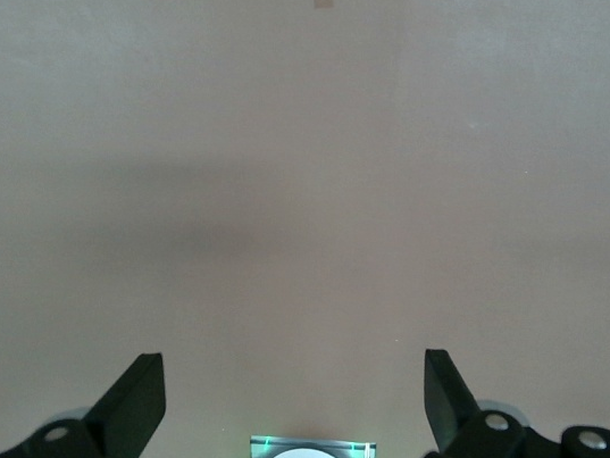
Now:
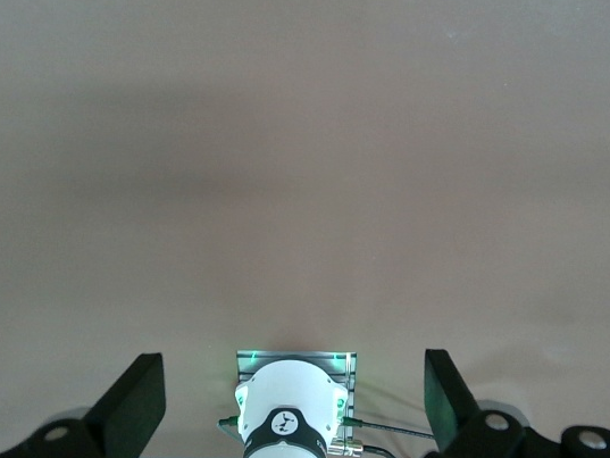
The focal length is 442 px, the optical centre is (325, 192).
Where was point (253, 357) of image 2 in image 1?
[267, 444]
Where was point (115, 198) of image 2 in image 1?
[143, 270]
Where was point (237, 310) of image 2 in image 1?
[254, 391]
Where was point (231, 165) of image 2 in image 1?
[258, 242]
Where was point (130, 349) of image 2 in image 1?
hidden
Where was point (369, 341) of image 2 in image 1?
[390, 431]
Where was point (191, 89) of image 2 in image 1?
[225, 168]
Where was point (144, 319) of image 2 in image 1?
hidden
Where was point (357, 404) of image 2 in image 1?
out of view
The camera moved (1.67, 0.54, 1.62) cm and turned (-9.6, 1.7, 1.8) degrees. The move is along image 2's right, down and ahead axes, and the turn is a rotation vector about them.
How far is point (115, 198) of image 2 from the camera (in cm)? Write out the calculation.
In image 1: (143, 270)
Lens distortion: small
With the camera's turn undone = (143, 270) rotated by (9.6, -1.7, -1.8) degrees = (132, 201)
Shift in x = 132 - 115 = 17 px
Pixels from centre = 132 - 325 = -193 px
Depth = (focal length * move right - pixels from centre * move ahead) / shift = (442 * 1.67 - (-193) * 1.62) / 17 = (738.14 - (-312.66)) / 17 = 1050.8 / 17 = 61.8 cm
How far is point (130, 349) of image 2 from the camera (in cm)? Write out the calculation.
In image 1: hidden, so can't triangulate
Depth by eye: about 71.9 cm
